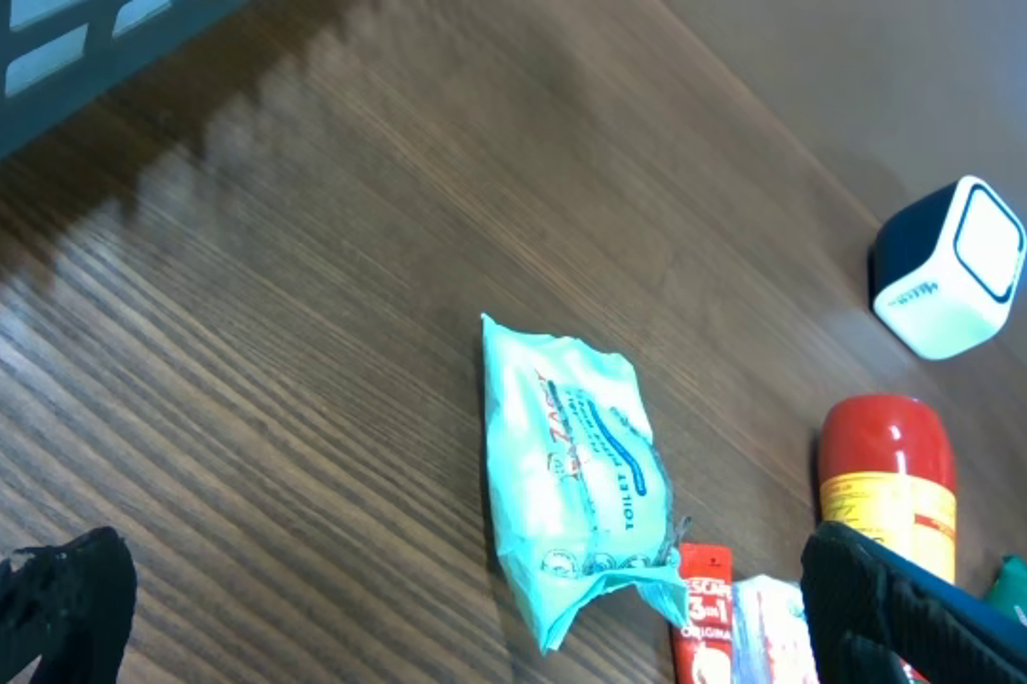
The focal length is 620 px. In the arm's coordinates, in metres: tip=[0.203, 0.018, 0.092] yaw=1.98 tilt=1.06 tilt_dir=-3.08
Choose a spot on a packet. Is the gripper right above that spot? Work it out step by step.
Packet: pixel (581, 487)
Going straight down, the gripper lands at: (280, 615)
Gap right in the image ≈ 0.084 m
Gap up in the image ≈ 0.042 m
Image right, in the arm's axes = (cos(yaw), sin(yaw)) = (cos(1.98), sin(1.98)) = (-0.398, 0.917)
Image up, in the arm's axes = (-sin(yaw), cos(yaw)) = (-0.917, -0.398)
Move = gap right × image right + gap up × image up = 0.084 × (-0.398, 0.917) + 0.042 × (-0.917, -0.398) = (-0.072, 0.060) m
Goal = tip + move = (0.203, 0.018) + (-0.072, 0.060) = (0.131, 0.078) m
Length of the move = √((-0.072)² + 0.060²) = 0.094 m
Lined up (within 0.02 m)? 0.094 ≥ 0.02, so no
